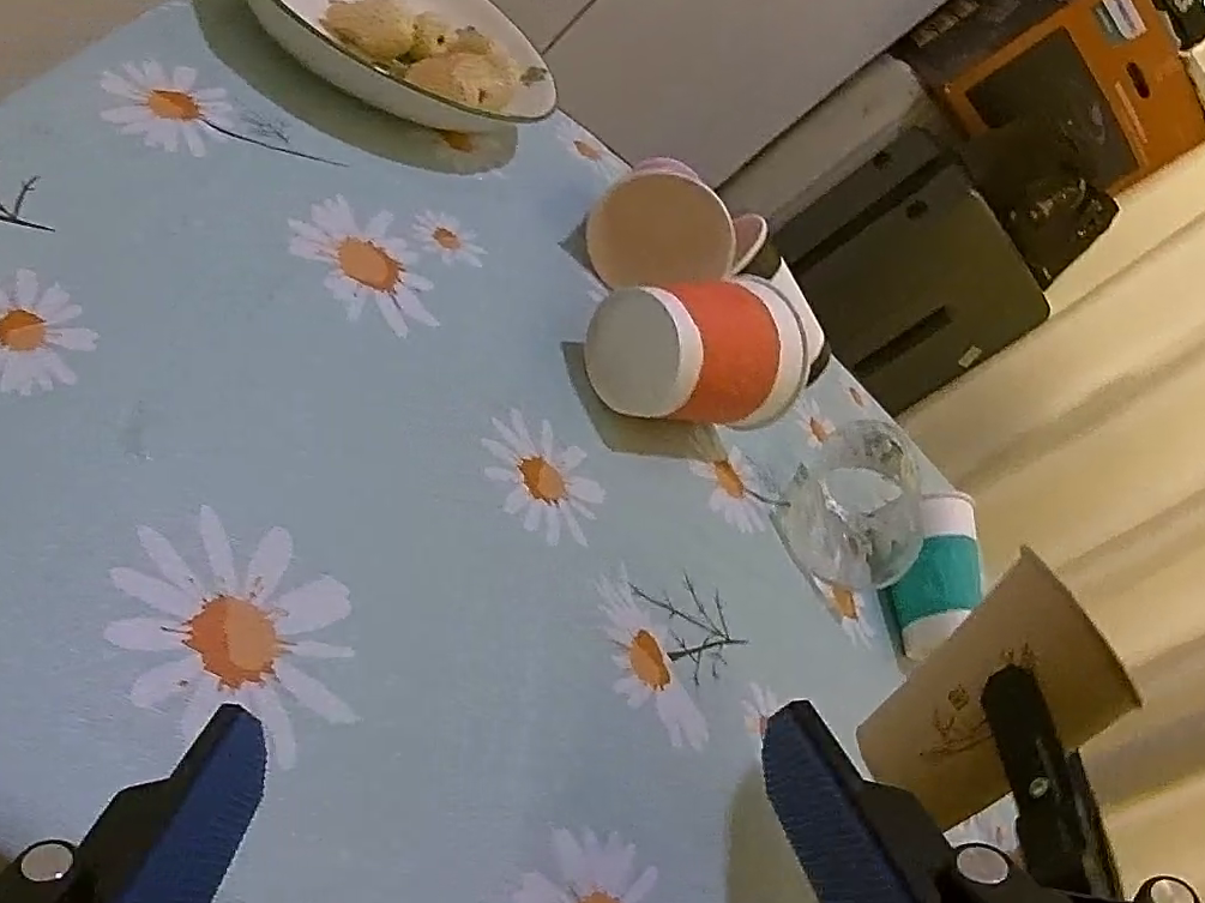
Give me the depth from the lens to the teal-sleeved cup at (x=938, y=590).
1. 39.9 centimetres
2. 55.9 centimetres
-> 1
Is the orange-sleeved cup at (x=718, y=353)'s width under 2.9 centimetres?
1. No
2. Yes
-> 1
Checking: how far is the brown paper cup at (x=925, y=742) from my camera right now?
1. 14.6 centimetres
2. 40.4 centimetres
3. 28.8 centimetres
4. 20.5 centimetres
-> 4
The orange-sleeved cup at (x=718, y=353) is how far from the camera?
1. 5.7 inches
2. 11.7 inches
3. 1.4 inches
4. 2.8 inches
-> 2
